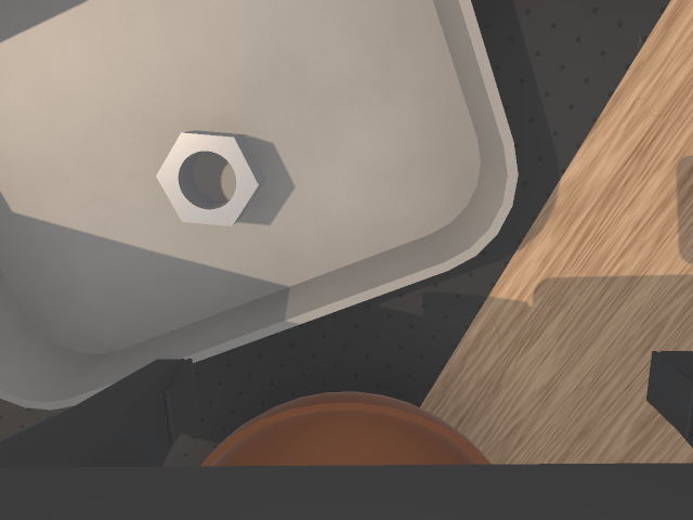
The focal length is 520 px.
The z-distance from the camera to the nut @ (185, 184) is 19.3 cm.
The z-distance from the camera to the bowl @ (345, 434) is 23.4 cm.
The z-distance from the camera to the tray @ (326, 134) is 19.7 cm.
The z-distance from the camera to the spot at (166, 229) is 20.9 cm.
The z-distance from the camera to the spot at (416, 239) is 20.7 cm.
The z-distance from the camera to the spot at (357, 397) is 18.9 cm.
